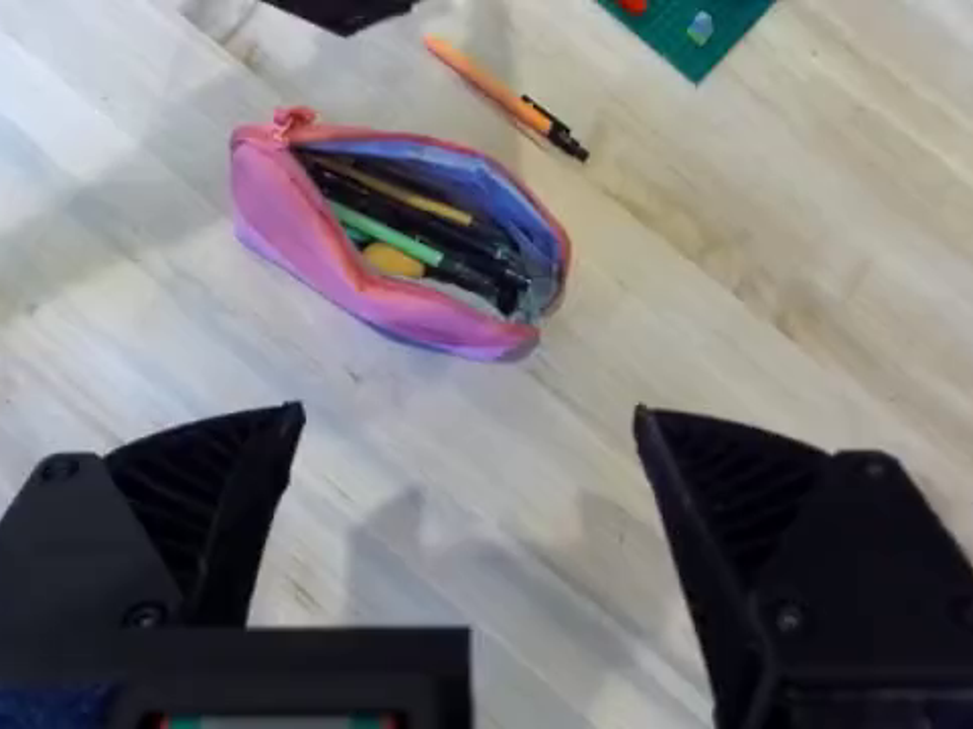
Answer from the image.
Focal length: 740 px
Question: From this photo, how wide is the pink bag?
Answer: 11.1 centimetres

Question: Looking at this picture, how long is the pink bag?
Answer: 21.2 centimetres

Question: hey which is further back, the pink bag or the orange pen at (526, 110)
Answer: The orange pen

